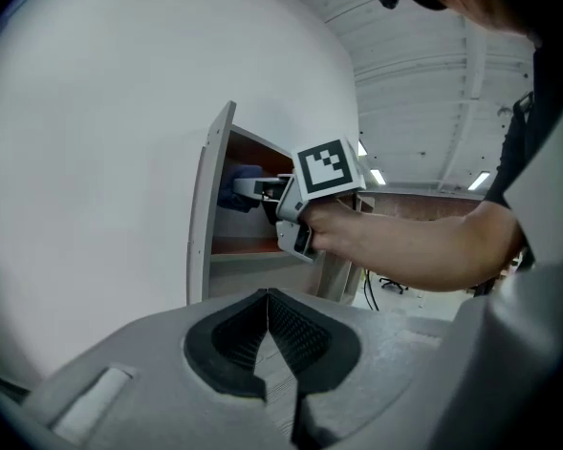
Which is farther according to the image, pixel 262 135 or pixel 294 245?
pixel 262 135

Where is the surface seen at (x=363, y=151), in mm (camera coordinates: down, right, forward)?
(-1291, 1482, 2227)

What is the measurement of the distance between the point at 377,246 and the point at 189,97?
47.8cm

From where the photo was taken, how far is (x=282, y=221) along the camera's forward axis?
0.21 metres

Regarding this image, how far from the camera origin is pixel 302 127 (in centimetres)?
50.0

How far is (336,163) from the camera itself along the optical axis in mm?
148

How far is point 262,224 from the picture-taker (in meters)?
0.43

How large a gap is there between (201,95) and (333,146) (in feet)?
1.18

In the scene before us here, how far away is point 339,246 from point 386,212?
18.950 feet

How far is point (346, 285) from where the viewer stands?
87.1 cm

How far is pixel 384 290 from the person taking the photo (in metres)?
2.58

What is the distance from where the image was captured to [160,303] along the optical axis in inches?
10.42

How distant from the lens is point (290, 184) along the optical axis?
172 mm

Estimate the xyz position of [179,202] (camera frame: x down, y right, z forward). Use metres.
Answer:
(-0.050, -0.228, 0.276)

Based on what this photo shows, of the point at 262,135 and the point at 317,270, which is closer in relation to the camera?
the point at 262,135

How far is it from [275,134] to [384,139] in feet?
10.25

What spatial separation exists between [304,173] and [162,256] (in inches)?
13.41

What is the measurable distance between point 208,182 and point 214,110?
9.43 inches

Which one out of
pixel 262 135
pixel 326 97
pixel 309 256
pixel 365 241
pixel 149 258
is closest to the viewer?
pixel 365 241

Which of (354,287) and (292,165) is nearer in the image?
(292,165)

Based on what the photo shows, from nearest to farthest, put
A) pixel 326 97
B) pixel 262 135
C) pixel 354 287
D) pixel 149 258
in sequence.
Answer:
pixel 149 258 < pixel 262 135 < pixel 326 97 < pixel 354 287

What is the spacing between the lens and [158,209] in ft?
0.81

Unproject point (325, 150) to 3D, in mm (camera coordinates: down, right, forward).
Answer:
(-85, 51, 151)
